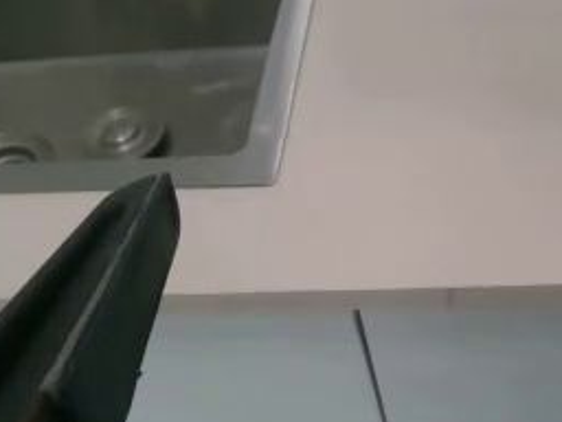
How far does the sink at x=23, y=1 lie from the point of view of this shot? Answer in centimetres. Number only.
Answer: 71.3
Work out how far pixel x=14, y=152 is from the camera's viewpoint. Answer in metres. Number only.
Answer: 0.668
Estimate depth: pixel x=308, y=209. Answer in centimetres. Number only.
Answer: 32.0
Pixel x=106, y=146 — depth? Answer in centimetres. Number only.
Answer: 65.2
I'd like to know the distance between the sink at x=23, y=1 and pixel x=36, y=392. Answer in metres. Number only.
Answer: 0.699
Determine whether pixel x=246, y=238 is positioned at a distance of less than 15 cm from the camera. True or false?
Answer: false
